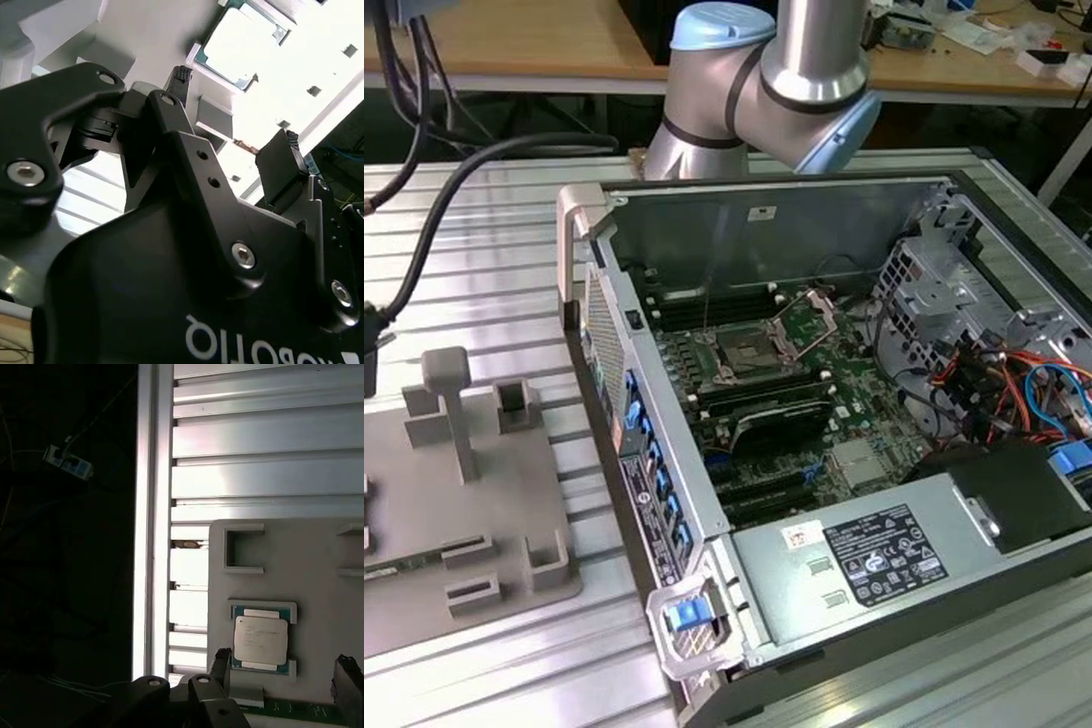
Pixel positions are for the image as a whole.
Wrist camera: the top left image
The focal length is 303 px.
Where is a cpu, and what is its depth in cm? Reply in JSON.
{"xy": [243, 42], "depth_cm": 21.5}
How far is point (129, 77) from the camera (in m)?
0.250
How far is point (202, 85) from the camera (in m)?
0.252
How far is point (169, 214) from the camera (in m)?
0.079
